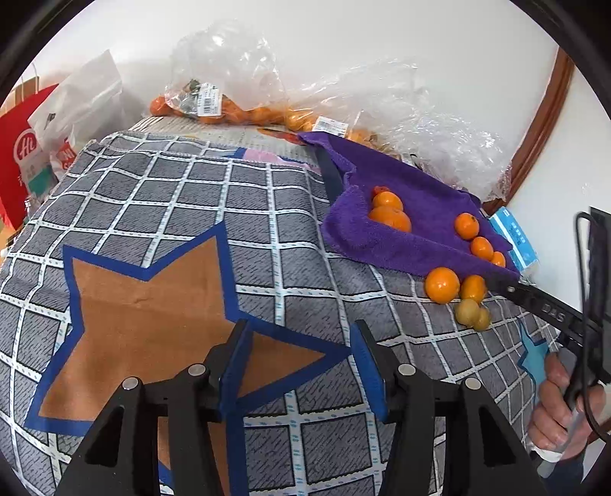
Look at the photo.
From the viewpoint, the spot at 368,127 is farther than the spot at 301,200 by approximately 0.17 meters.
From where the picture was taken, the brown star at 152,312 is about 0.11 meters away.
The camera is separated from the spot at 281,426 by 0.09 meters.
In this photo, of the spot at 364,405 and the spot at 334,145, the more distant one is the spot at 334,145.
